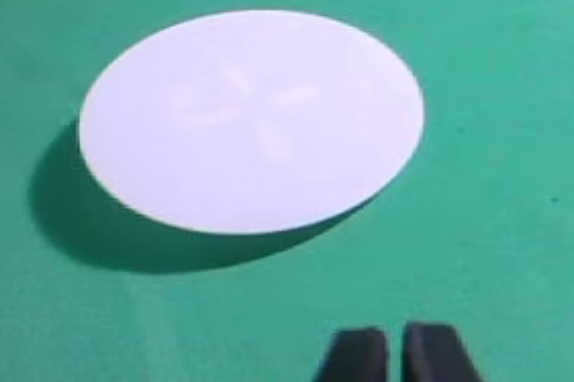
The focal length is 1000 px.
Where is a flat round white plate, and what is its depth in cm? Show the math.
Location: (252, 121)
Edges: (78, 122), (423, 122)
Apparent span = 423 - 78 = 345 px
Real span ≈ 11.9 cm
Depth = focal length · real span / apparent span = 1000 · 11.9 / 345 = 34.5 cm
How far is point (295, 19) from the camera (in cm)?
38.9
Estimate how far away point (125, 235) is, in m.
0.32
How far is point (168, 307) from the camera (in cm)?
29.5
